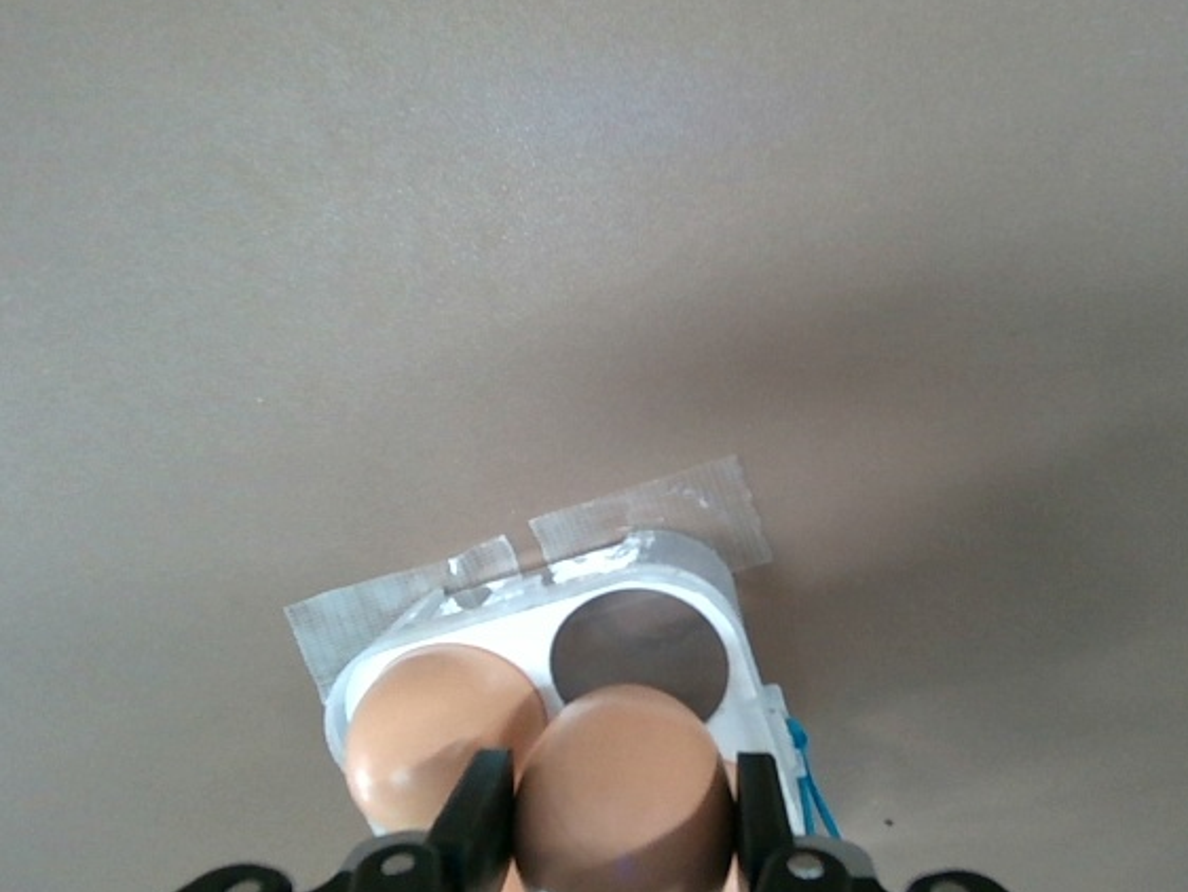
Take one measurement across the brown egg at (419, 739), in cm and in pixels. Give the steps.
Physical size ≈ 4.3 cm
Endpoints: (348, 783), (525, 674)
Apparent size = √((525 - 348)² + (783 - 674)²) = 208 px
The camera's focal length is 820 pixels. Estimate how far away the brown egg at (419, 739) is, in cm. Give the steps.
Distance = focal length × physical size / apparent size = 820 × 4.3 / 208 = 17.0 cm
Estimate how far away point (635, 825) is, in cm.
13.6
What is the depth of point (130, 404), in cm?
21.0
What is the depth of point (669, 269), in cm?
19.6
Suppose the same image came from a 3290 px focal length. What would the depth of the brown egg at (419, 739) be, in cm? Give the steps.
Distance = focal length × physical size / apparent size = 3290 × 4.3 / 208 = 68.0 cm
